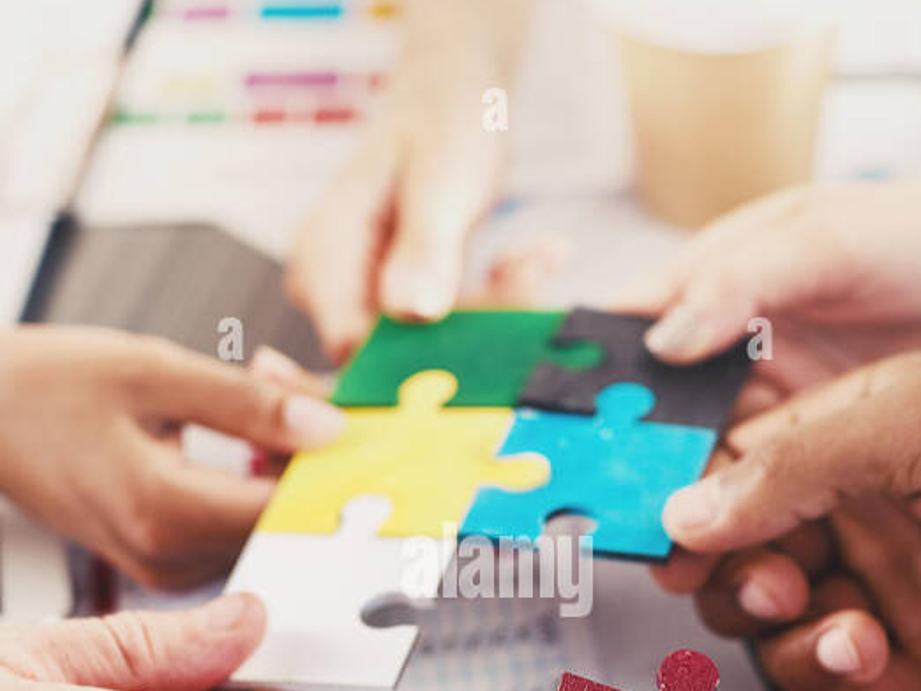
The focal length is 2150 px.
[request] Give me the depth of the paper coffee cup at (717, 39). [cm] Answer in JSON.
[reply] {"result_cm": 71.2}
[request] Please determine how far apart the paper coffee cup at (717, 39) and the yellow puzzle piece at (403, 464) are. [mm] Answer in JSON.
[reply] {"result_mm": 197}
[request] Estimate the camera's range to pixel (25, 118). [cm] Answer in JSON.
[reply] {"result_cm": 82.1}
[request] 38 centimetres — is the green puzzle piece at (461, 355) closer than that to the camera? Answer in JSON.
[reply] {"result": false}
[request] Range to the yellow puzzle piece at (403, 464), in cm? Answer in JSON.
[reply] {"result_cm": 62.9}
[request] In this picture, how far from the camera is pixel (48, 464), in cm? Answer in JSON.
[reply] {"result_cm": 67.3}
